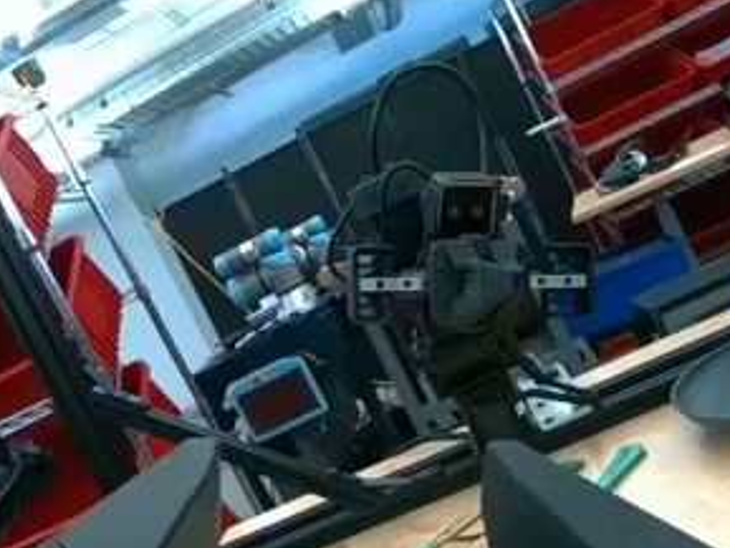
Query: Need depth of the spot at pixel <215, 208> from the camera. Answer in feet. Roughly is fine. Digits only.
Result: 13
Query: the spot at pixel <723, 147> or the spot at pixel <443, 266> nearer to camera
Result: spot at pixel <443, 266>
Query: What is the true 3D distance from the spot at pixel <34, 263> to the spot at pixel <723, 147> in feet? Roughly is fine. Digits only.
Result: 8
Query: What depth does the camera see the spot at pixel <185, 31> at in feet? Roughly is fine. Digits only.
Result: 15
Query: Measure the spot at pixel <266, 531> to the spot at pixel <215, 208>, straight line. Answer in feet. Roughly is fine. Digits only.
Result: 11
Query: Looking at this photo, would you say the spot at pixel <203, 155> is nearer to the camera than the spot at pixel <266, 531>?
Result: Nope
